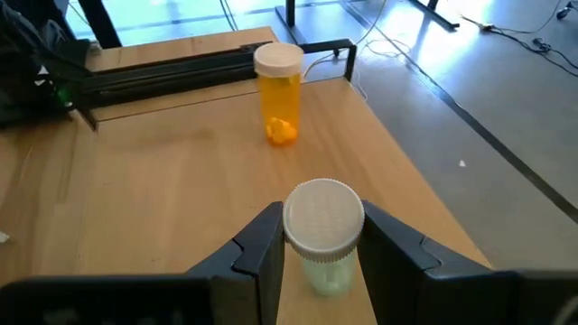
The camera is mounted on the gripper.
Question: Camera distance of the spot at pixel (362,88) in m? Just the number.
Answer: 1.92

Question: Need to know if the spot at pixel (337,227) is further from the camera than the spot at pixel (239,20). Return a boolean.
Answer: false

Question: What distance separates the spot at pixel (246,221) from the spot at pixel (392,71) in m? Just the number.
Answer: 2.12

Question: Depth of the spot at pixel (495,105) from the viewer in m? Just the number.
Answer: 1.82

